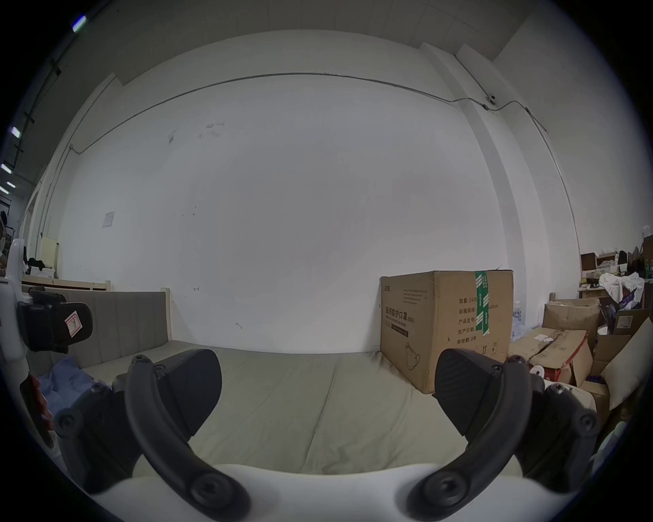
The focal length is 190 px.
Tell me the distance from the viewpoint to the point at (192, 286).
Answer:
1148 millimeters
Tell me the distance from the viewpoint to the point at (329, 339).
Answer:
1182 millimeters
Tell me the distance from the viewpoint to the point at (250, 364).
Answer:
893 millimeters
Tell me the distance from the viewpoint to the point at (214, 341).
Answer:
1113 millimeters
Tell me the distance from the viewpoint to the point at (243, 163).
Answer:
1291 millimeters
